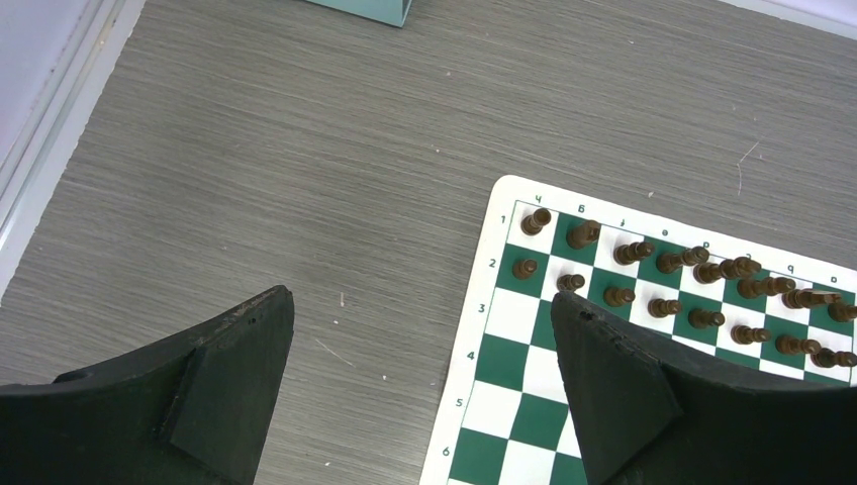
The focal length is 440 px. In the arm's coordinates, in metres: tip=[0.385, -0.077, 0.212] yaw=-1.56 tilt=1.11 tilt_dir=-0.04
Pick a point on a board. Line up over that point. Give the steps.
Board: pixel (504, 442)
Where the gripper would land: (402, 328)
Offset right in the image: about 0.076 m
Offset up in the image: about -0.084 m
Image right, in the arm's axes = (cos(yaw), sin(yaw)) = (cos(-1.56), sin(-1.56)) = (0.011, -1.000)
Image up, in the arm's axes = (-sin(yaw), cos(yaw)) = (1.000, 0.011)
Move = offset right * image right + offset up * image up = 0.076 * (0.011, -1.000) + (-0.084) * (1.000, 0.011) = (-0.083, -0.077) m
New position = tip + move = (0.385, -0.077) + (-0.083, -0.077) = (0.302, -0.154) m
Length of the move = sqrt((-0.083)^2 + (-0.077)^2) = 0.113 m
Lined up before moving (within 0.02 m)? 0.113 >= 0.02, so no
